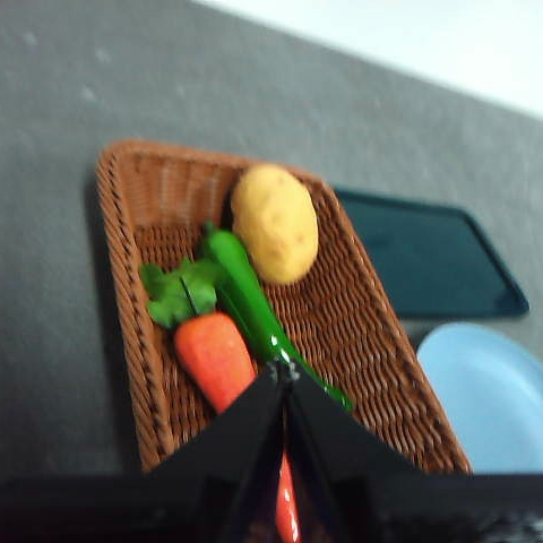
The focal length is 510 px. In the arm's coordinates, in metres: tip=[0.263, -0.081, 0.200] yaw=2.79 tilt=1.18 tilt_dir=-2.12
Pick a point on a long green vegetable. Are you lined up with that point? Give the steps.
Long green vegetable: at (249, 295)
Spot straight below the gripper: below the picture
Gap right in the picture ≈ 0.042 m
Gap up in the picture ≈ 0.161 m
Picture right, in the arm's axes = (cos(yaw), sin(yaw)) = (cos(2.79), sin(2.79)) = (-0.939, 0.344)
Picture up, in the arm's axes = (-sin(yaw), cos(yaw)) = (-0.344, -0.939)
Move = gap right * picture right + gap up * picture up = 0.042 * (-0.939, 0.344) + 0.161 * (-0.344, -0.939) = (-0.095, -0.137) m
Goal = tip + move = (0.263, -0.081) + (-0.095, -0.137) = (0.168, -0.218) m
Length of the move = sqrt((-0.095)^2 + (-0.137)^2) = 0.167 m
Lined up (within 0.02 m)? 0.167 >= 0.02, so no
